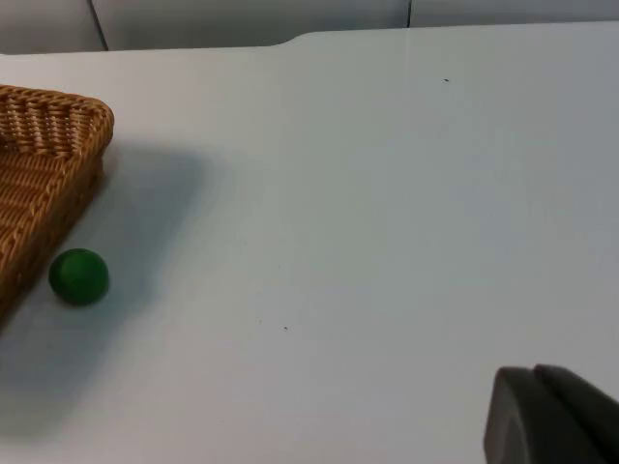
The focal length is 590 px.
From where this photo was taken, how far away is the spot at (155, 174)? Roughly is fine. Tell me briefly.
The estimated depth of the spot at (155, 174) from the camera is 59 cm.

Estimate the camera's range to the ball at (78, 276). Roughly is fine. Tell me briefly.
From where the picture was taken, the ball at (78, 276) is about 46 cm away.

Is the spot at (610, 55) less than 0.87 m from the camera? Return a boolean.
True

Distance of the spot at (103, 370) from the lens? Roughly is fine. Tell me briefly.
Seen from the camera, the spot at (103, 370) lies at a depth of 44 cm.

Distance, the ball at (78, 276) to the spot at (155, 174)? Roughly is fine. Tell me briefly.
Between the ball at (78, 276) and the spot at (155, 174), the distance is 16 cm.

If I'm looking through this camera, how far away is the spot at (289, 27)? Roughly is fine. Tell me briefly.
The distance between the lens and the spot at (289, 27) is 80 cm.

